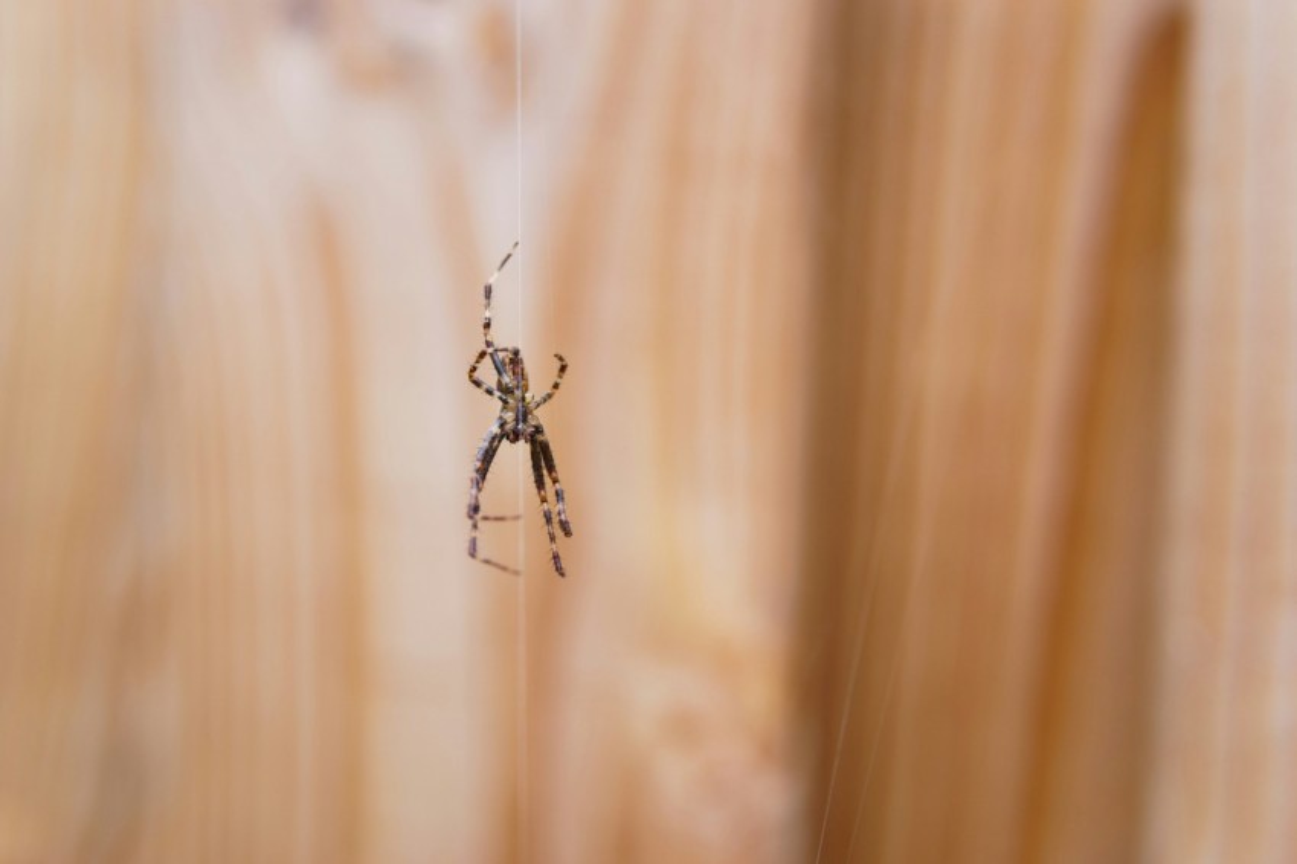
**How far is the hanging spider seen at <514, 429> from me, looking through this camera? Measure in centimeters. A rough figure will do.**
8 cm

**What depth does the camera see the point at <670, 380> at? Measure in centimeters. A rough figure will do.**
7 cm

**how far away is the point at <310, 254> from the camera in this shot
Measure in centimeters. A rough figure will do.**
7 cm

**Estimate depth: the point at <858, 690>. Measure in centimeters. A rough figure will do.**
7 cm

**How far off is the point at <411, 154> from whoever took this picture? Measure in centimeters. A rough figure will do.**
7 cm

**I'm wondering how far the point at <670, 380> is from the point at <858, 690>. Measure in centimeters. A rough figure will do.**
2 cm

